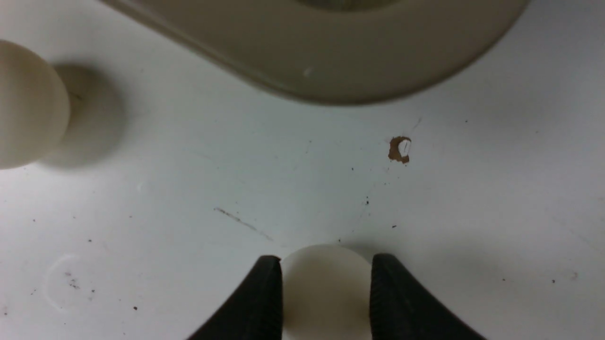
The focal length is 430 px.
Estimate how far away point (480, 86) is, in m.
0.158
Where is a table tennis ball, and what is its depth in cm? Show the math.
Position in the image: (34, 99)
Endpoints: (34, 53), (34, 160)
Size in pixels = 160 - 53 = 107 px
Real size ≈ 3.3 cm
Depth = focal length × real size / size in pixels = 430 × 3.3 / 107 = 13.3 cm
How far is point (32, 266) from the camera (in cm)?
15.2
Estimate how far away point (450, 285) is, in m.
0.159
